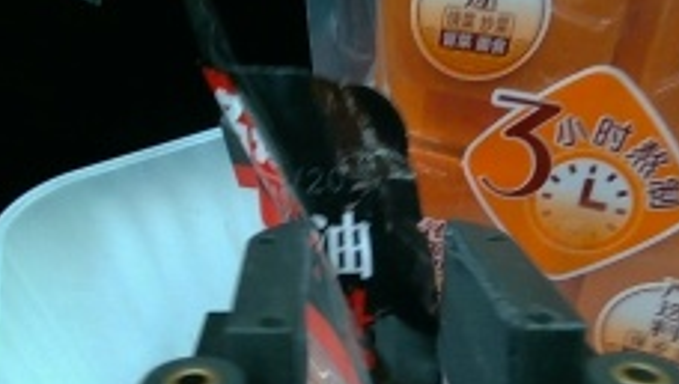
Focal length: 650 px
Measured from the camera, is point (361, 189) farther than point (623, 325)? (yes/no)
No
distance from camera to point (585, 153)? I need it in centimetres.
Roughly 17.3 centimetres
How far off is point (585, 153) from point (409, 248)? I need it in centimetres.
Roughly 10.4 centimetres
